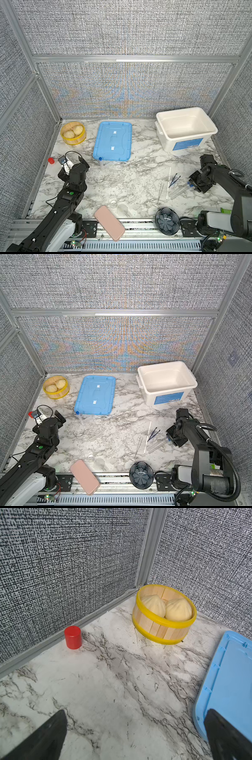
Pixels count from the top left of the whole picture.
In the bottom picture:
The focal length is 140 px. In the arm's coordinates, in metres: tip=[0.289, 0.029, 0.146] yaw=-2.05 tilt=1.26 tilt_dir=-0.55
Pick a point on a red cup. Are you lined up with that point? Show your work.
Red cup: pixel (72, 637)
Where the gripper would land if lowered vertically: (110, 753)
Offset right in the image: about -0.093 m
Offset up in the image: about 0.158 m
Image right, in the arm's axes = (cos(yaw), sin(yaw)) = (cos(-2.05), sin(-2.05)) = (-0.461, -0.887)
Image up, in the arm's axes = (-sin(yaw), cos(yaw)) = (0.887, -0.461)
Move = offset right * image right + offset up * image up = -0.093 * (-0.461, -0.887) + 0.158 * (0.887, -0.461) = (0.183, 0.010) m
Goal = tip + move = (0.289, 0.029) + (0.183, 0.010) = (0.472, 0.039) m
Length of the move = sqrt(0.183^2 + 0.010^2) = 0.183 m
Lined up (within 0.02 m)? 0.183 >= 0.02, so no
